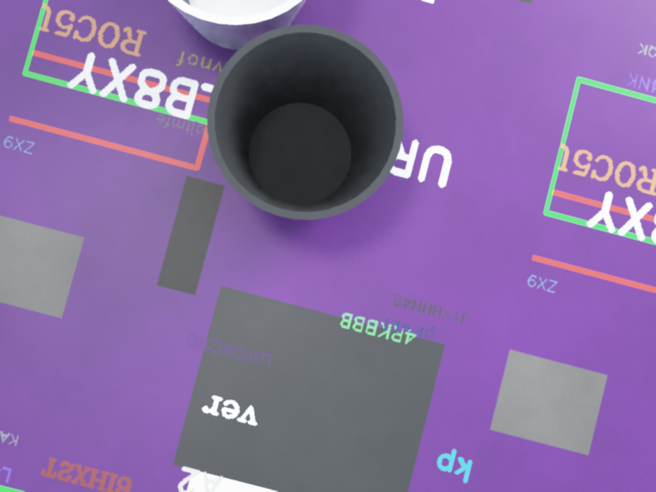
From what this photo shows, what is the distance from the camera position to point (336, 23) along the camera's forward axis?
51.3cm

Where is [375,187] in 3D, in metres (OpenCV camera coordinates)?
(0.018, -0.023, 0.421)

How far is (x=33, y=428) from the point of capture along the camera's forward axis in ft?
1.621

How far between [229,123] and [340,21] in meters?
0.096

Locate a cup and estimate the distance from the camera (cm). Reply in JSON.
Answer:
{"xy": [305, 122], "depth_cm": 50.5}

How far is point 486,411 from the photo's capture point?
505mm

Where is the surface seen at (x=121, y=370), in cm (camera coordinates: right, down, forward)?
(-9.4, 5.7, 49.8)

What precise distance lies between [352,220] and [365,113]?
2.40 inches

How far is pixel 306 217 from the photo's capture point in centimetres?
41.9

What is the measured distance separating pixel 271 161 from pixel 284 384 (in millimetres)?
103

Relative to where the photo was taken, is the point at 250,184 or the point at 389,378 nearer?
the point at 250,184

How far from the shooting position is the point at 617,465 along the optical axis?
50.7 cm

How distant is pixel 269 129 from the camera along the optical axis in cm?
50.4

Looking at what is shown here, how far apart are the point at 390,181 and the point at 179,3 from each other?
140 millimetres

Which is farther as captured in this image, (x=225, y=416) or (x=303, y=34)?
(x=225, y=416)

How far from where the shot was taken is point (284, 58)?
0.448 meters

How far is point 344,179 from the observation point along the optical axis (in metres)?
0.503

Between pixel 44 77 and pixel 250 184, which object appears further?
pixel 44 77
